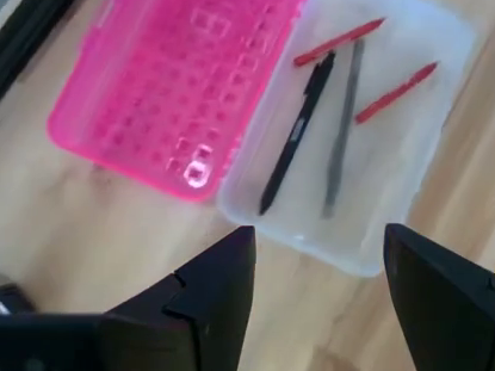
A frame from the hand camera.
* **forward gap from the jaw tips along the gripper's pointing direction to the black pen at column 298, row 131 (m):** 0.206
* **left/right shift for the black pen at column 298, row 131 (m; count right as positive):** -0.001
